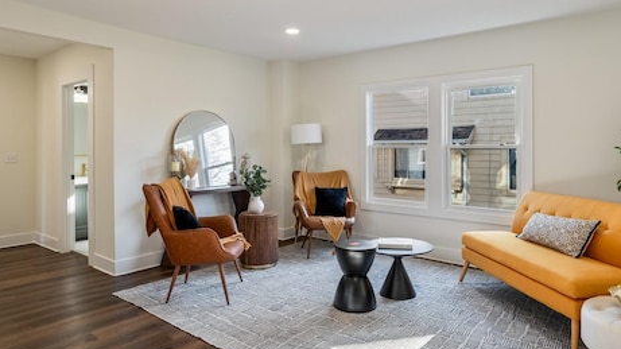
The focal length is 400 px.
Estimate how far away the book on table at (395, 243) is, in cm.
352.3
